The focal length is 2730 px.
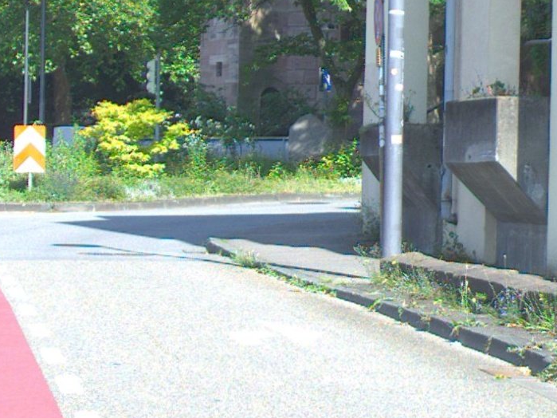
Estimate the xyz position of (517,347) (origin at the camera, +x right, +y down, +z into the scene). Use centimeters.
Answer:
(158, 90, 1800)

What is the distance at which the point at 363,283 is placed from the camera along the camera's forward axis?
2470cm

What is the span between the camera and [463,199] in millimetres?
29322

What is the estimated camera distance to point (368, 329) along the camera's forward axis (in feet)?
66.5

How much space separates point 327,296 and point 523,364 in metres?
6.58

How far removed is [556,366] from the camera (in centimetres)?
1689

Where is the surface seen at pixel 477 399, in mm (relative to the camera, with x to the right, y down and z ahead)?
(1104, 1047, 15158)

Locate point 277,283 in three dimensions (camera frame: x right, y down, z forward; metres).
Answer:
(0.00, 0.70, 25.98)

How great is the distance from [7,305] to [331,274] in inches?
205

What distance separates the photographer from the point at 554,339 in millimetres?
18332

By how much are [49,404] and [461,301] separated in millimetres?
7482

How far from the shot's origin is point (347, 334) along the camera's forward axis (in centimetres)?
1979

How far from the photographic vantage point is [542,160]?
2584 cm

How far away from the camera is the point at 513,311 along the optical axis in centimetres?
1980

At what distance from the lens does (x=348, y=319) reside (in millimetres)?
21025
